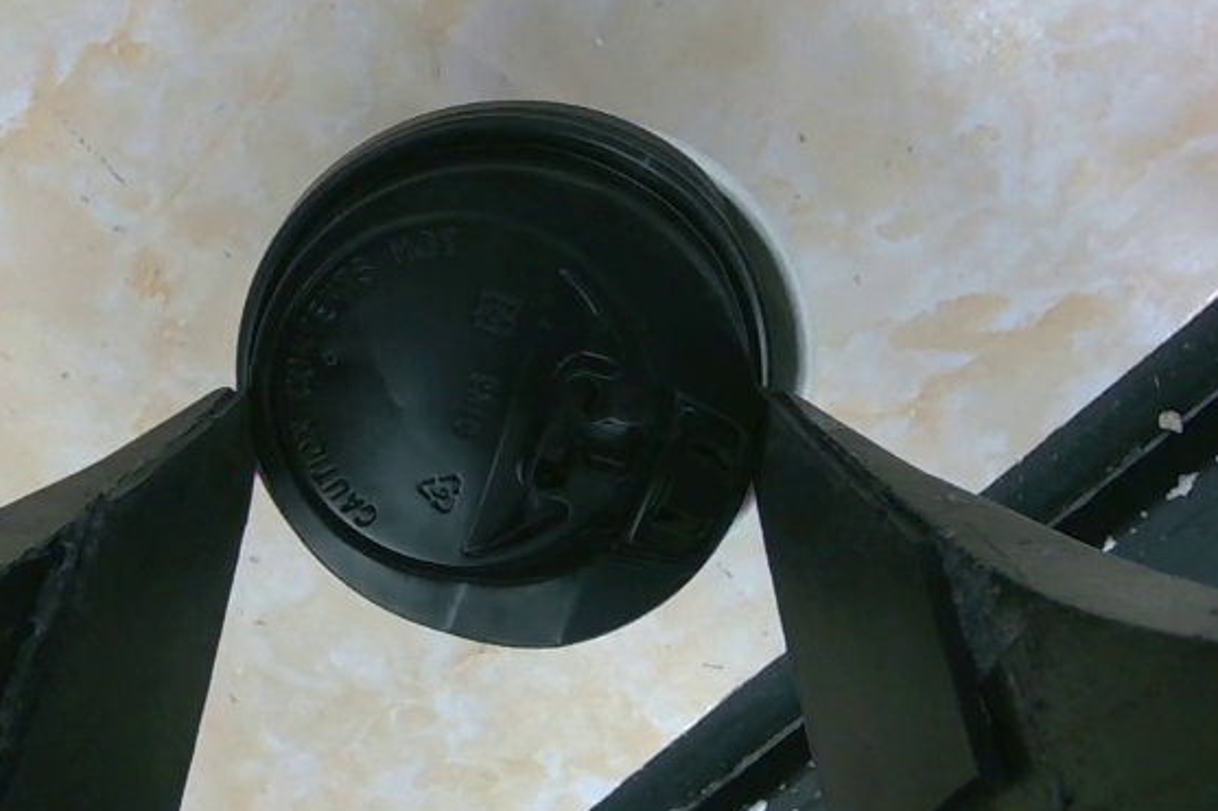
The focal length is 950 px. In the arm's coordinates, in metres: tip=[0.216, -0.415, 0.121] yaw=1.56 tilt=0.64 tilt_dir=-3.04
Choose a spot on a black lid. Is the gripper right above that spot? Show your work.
Black lid: at (521, 318)
Going straight down, the gripper lands at: (501, 416)
Offset right in the picture ~ 0.003 m
Offset up in the picture ~ 0.017 m
Picture right, in the arm's axes = (cos(yaw), sin(yaw)) = (cos(1.56), sin(1.56)) = (0.011, 1.000)
Picture up, in the arm's axes = (-sin(yaw), cos(yaw)) = (-1.000, 0.011)
Move = offset right * picture right + offset up * picture up = 0.003 * (0.011, 1.000) + 0.017 * (-1.000, 0.011) = (-0.017, 0.003) m
New position = tip + move = (0.216, -0.415) + (-0.017, 0.003) = (0.199, -0.412) m
Length of the move = sqrt((-0.017)**2 + 0.003**2) = 0.017 m
Lined up (within 0.02 m)? 0.017 < 0.02, so yes
